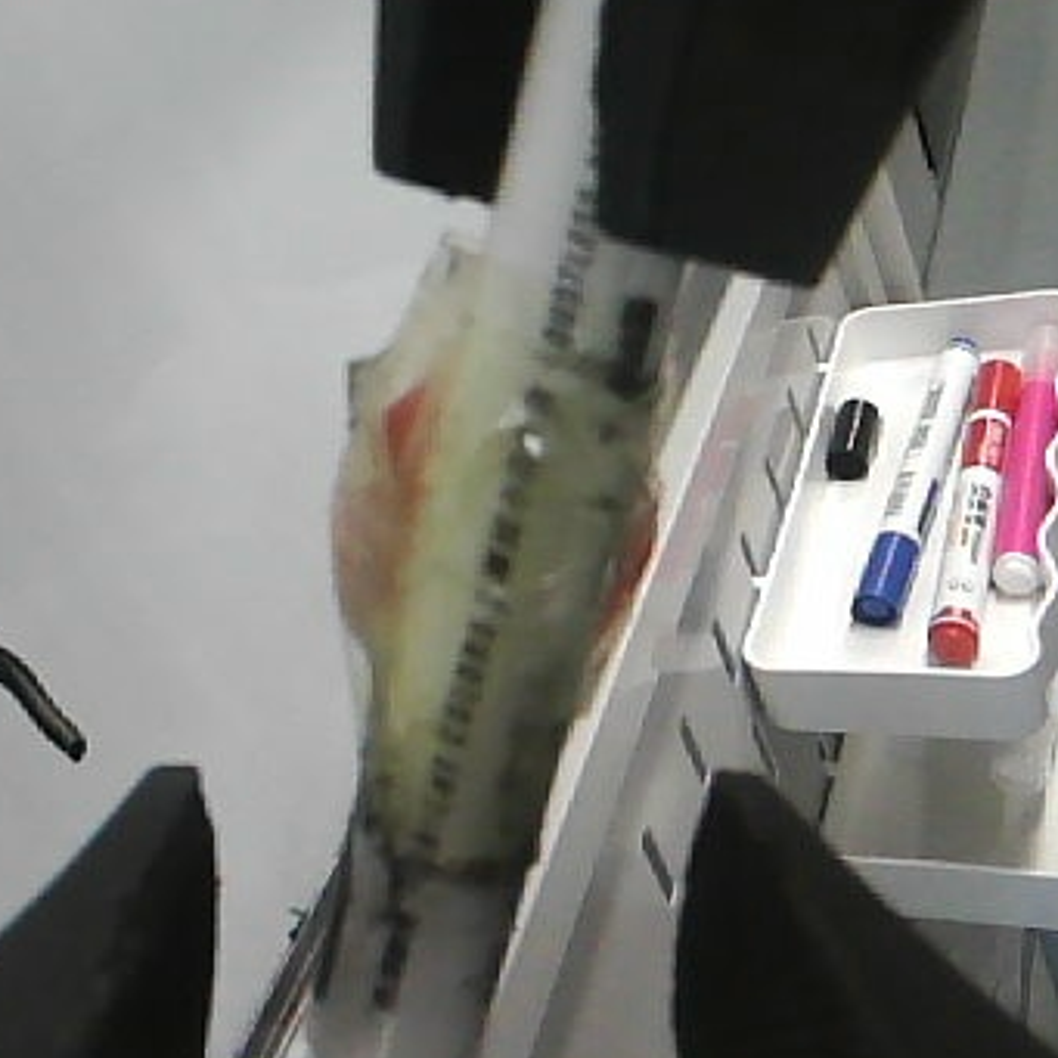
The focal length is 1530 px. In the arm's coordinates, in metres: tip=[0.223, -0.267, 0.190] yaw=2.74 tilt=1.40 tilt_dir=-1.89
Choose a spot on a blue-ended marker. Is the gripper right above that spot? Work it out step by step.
Blue-ended marker: pixel (929, 454)
Spot straight below the gripper: (446, 875)
Error right in the image ≈ 0.076 m
Error up in the image ≈ 0.366 m
Image right, in the arm's axes = (cos(yaw), sin(yaw)) = (cos(2.74), sin(2.74)) = (-0.920, 0.391)
Image up, in the arm's axes = (-sin(yaw), cos(yaw)) = (-0.391, -0.920)
Move = error right * image right + error up * image up = 0.076 * (-0.920, 0.391) + 0.366 * (-0.391, -0.920) = (-0.213, -0.307) m
Target = tip + move = (0.223, -0.267) + (-0.213, -0.307) = (0.010, -0.574) m
Length of the move = sqrt((-0.213)^2 + (-0.307)^2) = 0.374 m
Lined up (within 0.02 m)? 0.374 >= 0.02, so no
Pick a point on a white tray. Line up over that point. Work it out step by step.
White tray: pixel (826, 671)
Spot straight below the gripper: (446, 875)
Error right in the image ≈ 0.020 m
Error up in the image ≈ 0.270 m
Image right, in the arm's axes = (cos(yaw), sin(yaw)) = (cos(2.74), sin(2.74)) = (-0.920, 0.391)
Image up, in the arm's axes = (-sin(yaw), cos(yaw)) = (-0.391, -0.920)
Move = error right * image right + error up * image up = 0.020 * (-0.920, 0.391) + 0.270 * (-0.391, -0.920) = (-0.124, -0.241) m
Target = tip + move = (0.223, -0.267) + (-0.124, -0.241) = (0.099, -0.508) m
Length of the move = sqrt((-0.124)^2 + (-0.241)^2) = 0.271 m
Already lined up (within 0.02 m)? 0.271 >= 0.02, so no
